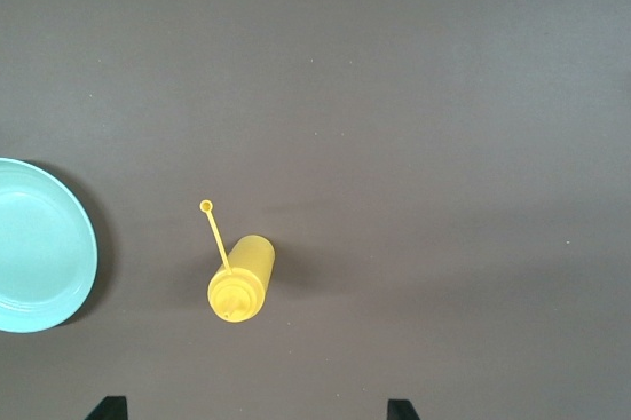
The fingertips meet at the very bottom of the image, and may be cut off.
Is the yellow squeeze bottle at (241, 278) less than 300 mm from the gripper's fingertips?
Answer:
Yes
